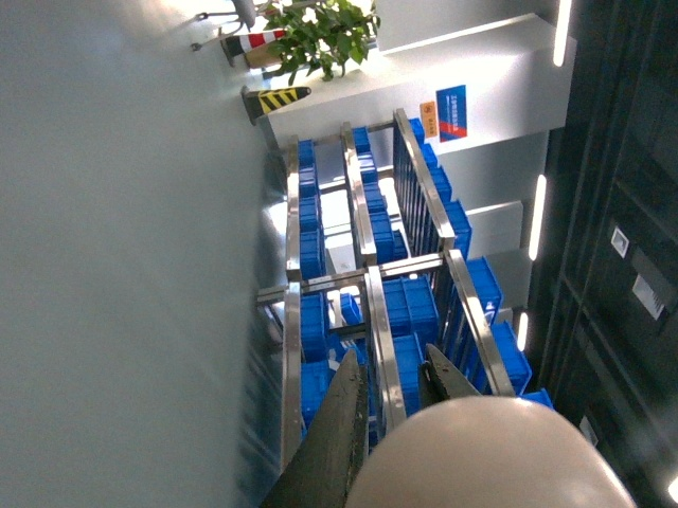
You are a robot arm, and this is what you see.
| the point at (533, 479) distance from viewpoint | 7.2 cm. |
| sensor-to-point at (457, 458) distance | 7.7 cm. |
| closer to viewer the point at (334, 463) vs the point at (430, 370) | The point at (334, 463). |
| depth reading for the point at (573, 449) | 7.6 cm. |
